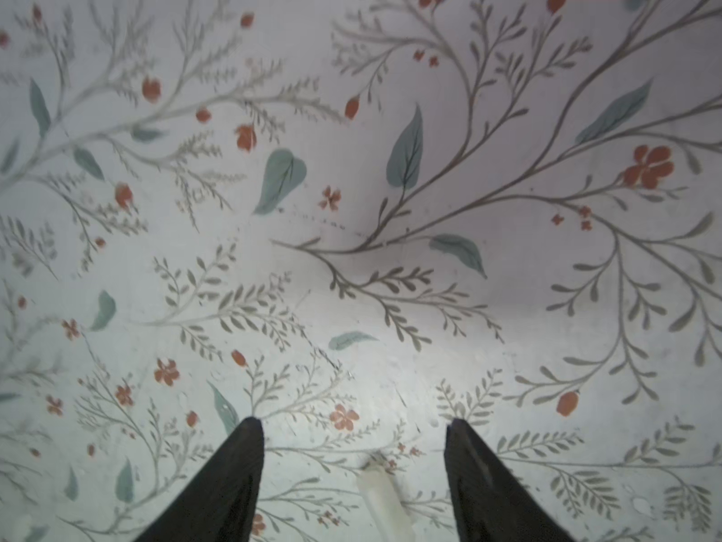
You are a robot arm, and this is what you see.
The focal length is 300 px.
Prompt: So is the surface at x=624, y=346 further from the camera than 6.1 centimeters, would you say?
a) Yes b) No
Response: a

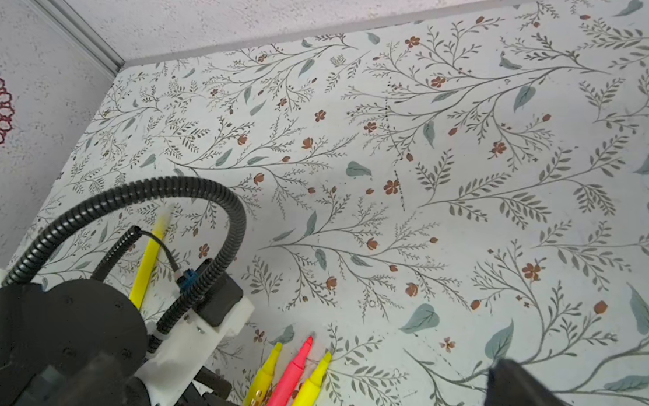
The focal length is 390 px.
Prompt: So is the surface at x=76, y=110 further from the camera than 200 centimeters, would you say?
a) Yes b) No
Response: b

